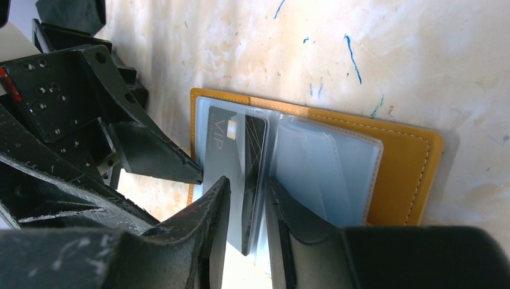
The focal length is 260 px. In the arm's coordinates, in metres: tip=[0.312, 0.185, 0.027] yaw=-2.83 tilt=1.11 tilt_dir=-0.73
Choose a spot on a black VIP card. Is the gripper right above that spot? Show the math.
Black VIP card: at (224, 162)
Spot straight below the gripper: (252, 181)
Gap right in the image ~ -0.026 m
Gap up in the image ~ 0.010 m
Image right, in the arm's axes = (cos(yaw), sin(yaw)) = (cos(-2.83), sin(-2.83)) = (-0.952, -0.307)
Image up, in the arm's axes = (-sin(yaw), cos(yaw)) = (0.307, -0.952)
Move = gap right * image right + gap up * image up = -0.026 * (-0.952, -0.307) + 0.010 * (0.307, -0.952) = (0.028, -0.002) m
New position = tip + move = (0.312, 0.185) + (0.028, -0.002) = (0.340, 0.183) m
Length of the move = sqrt(0.028**2 + (-0.002)**2) = 0.028 m
Lined up (within 0.02 m)? 0.028 >= 0.02, so no
